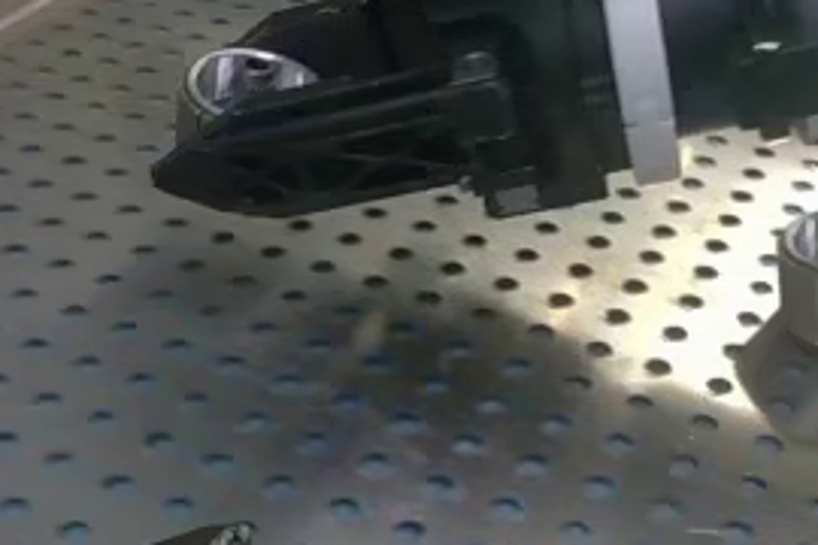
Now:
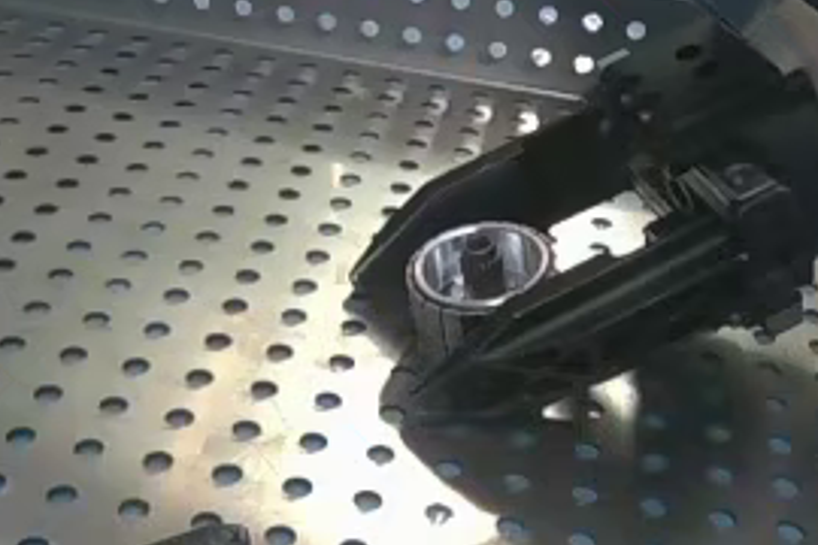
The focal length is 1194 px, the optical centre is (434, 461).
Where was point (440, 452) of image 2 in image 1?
[776, 393]
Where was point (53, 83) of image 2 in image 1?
hidden
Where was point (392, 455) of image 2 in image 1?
[729, 390]
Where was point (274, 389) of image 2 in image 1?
[626, 320]
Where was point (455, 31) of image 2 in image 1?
out of view
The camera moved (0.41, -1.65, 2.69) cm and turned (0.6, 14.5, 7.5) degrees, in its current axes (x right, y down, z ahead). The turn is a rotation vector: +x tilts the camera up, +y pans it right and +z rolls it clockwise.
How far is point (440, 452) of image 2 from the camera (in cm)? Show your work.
Same point in image 1: (776, 393)
Lens distortion: small
Without the rotation = (776, 393) rotated by (-0.6, -14.5, -7.5) degrees = (455, 385)
Shift in y = 385 - 452 = -67 px
Pixels from centre = 385 - 461 = -76 px
Depth = (focal length × move down - pixels from centre × move ahead) / shift = (1194 × (-1.65) - (-76) × 2.69) / (-67) = (-1970.1 - (-204.44)) / (-67) = -1765.66 / (-67) = 26.4 cm
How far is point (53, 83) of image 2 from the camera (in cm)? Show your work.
Same point in image 1: hidden, so can't triangulate
Depth ≈ 37.2 cm
